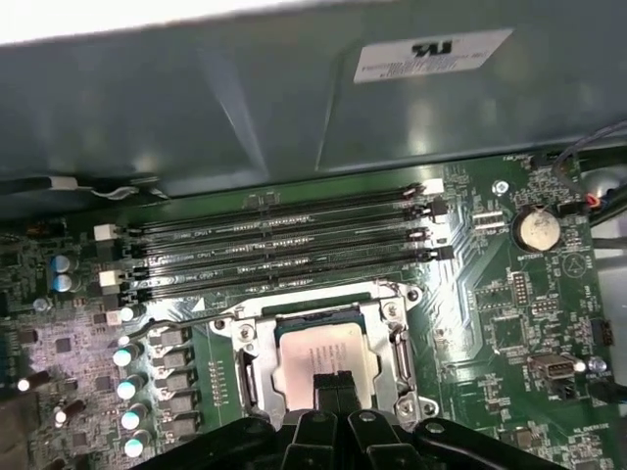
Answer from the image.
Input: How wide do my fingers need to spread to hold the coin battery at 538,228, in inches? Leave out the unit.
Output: 0.9
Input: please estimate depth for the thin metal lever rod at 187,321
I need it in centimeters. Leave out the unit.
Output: 18.5
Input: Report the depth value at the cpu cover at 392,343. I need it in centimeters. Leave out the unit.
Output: 18.3
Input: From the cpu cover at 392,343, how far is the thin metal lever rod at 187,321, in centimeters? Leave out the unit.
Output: 9.8
